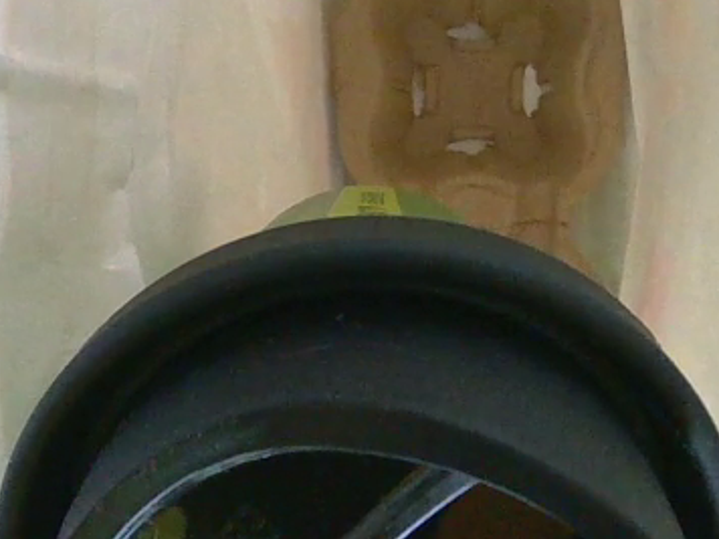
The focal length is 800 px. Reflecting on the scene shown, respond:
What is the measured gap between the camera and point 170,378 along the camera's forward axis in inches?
3.12

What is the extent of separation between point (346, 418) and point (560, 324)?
29mm

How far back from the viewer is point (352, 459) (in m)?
0.076

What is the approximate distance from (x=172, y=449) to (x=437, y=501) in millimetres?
26

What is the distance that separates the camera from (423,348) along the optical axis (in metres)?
0.075

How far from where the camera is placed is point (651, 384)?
0.084 metres

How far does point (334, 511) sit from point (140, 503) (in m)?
0.020

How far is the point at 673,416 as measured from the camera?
0.085 meters

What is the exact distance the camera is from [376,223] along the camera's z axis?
84 mm

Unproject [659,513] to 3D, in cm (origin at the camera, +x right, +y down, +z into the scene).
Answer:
(2.9, 2.3, 7.5)

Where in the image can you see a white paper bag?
[128, 89]

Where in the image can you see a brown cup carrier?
[473, 75]

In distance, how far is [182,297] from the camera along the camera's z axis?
80 millimetres

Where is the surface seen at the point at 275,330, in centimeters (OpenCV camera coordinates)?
(-0.8, 0.6, 7.9)

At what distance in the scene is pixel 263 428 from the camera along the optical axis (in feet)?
0.218

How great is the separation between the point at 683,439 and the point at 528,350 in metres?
0.021
